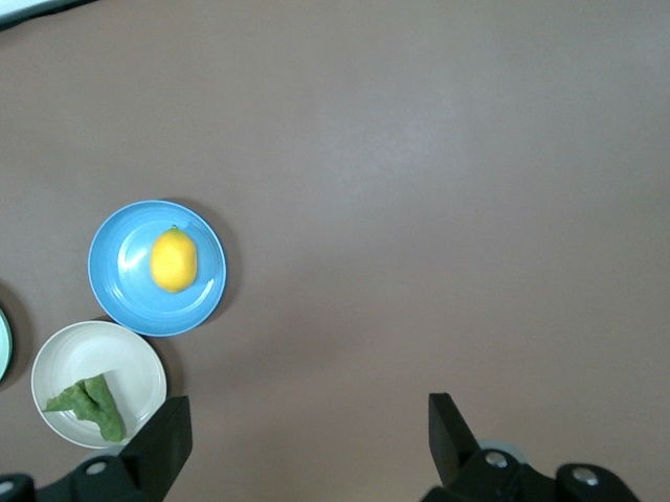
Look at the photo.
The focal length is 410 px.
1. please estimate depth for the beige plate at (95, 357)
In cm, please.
61.2
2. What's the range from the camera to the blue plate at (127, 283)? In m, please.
0.596
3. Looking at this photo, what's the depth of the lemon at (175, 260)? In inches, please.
21.3
